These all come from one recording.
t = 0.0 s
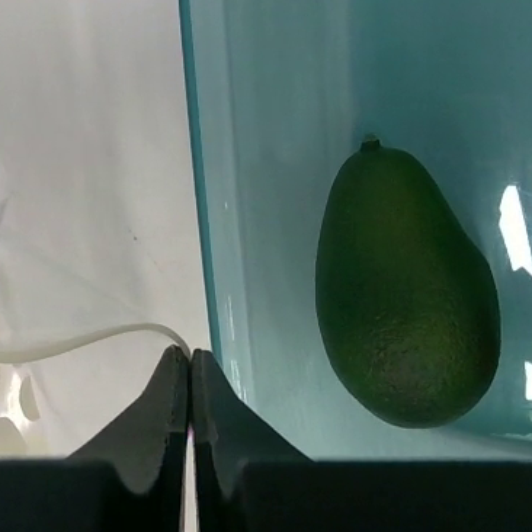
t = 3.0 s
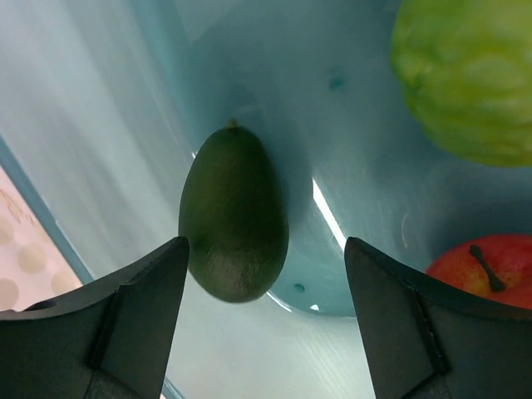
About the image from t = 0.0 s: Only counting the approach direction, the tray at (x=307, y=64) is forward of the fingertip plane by thirteen centimetres.
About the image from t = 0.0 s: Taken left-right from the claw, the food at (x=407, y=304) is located seven centimetres to the right.
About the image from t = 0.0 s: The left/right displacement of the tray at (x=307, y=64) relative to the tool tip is five centimetres to the right.
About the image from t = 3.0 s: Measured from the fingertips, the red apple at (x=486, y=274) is nine centimetres away.
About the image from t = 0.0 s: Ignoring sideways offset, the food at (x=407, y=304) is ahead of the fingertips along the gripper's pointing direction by three centimetres.
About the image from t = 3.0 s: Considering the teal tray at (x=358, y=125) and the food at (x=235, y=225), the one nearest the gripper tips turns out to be the food.
